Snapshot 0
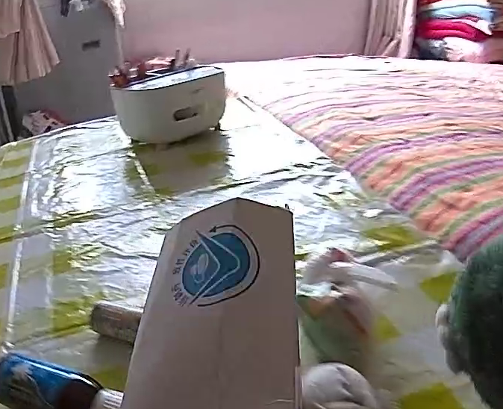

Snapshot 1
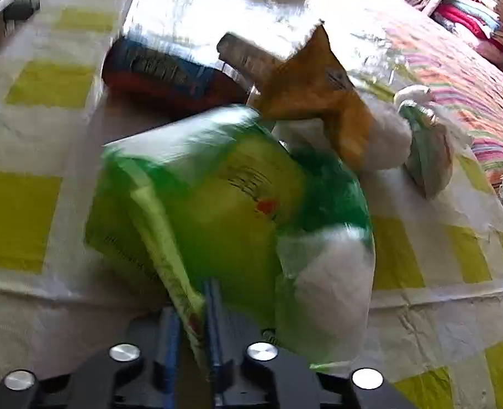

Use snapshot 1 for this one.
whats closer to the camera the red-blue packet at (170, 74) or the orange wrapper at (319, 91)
The orange wrapper
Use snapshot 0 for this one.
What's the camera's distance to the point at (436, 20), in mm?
2631 millimetres
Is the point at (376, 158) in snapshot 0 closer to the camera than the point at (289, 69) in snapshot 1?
Nope
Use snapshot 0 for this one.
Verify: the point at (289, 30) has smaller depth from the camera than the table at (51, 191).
Nope
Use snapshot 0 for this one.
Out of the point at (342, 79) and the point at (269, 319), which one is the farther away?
The point at (342, 79)
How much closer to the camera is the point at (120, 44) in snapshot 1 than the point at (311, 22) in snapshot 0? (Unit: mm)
2738 millimetres
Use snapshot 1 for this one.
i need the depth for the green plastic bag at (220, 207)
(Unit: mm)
123 millimetres
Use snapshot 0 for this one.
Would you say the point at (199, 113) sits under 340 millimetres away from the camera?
Nope
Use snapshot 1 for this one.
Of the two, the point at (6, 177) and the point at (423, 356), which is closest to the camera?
The point at (6, 177)
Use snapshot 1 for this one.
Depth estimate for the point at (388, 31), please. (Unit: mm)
686 millimetres
